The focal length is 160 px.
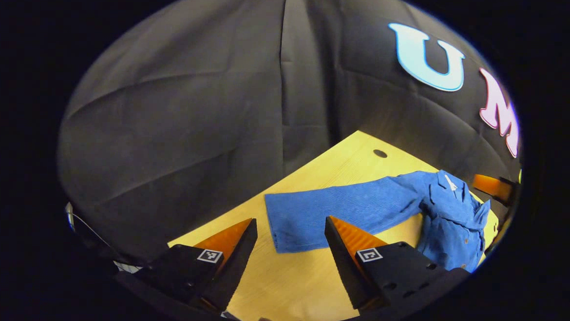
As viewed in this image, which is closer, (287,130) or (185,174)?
(185,174)

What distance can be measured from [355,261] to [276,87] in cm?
66.1

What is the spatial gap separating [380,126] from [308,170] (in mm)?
402

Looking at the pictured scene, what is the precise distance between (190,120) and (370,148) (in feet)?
1.887

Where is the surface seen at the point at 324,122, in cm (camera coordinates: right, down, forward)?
(18.1, -20.2, 68.7)

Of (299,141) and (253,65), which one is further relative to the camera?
(299,141)

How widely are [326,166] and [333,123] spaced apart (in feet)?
1.319

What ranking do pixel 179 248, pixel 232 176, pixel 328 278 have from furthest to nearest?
pixel 232 176, pixel 328 278, pixel 179 248

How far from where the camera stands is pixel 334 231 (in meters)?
0.114

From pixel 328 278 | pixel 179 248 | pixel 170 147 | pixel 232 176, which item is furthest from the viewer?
pixel 232 176

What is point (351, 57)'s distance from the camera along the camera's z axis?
42.1cm

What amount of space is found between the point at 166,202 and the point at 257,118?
1.726ft

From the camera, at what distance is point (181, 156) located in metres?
0.446

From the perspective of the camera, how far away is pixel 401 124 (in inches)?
16.85

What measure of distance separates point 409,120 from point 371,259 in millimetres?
554

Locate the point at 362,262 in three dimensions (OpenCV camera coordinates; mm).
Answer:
(44, 65, 62)

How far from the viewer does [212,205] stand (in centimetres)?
59.7

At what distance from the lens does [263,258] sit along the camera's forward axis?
0.170 meters

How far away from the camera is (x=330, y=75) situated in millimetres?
529

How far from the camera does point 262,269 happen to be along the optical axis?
0.156 meters

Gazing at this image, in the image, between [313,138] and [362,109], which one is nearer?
[362,109]

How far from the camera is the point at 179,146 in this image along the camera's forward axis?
43.0cm

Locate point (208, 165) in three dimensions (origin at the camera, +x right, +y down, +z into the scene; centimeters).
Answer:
(-28.5, 1.8, 52.8)
